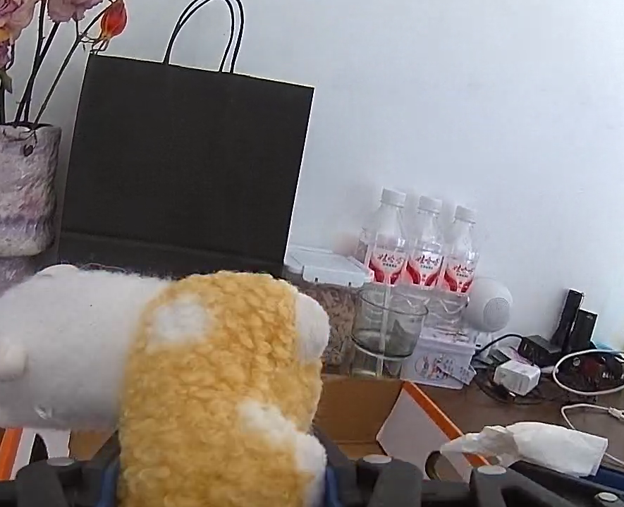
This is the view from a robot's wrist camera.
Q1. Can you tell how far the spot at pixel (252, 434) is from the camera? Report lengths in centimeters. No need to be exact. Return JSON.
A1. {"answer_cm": 11}

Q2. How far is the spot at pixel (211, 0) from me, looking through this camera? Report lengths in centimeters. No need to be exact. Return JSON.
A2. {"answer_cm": 61}

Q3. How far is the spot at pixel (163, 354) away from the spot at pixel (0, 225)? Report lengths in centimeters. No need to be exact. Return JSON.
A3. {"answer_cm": 48}

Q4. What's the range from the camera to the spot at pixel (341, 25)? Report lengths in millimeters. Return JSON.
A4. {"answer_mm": 676}

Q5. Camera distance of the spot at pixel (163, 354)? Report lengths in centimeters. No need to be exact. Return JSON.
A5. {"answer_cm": 13}

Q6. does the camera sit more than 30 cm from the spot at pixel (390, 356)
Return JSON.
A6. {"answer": true}

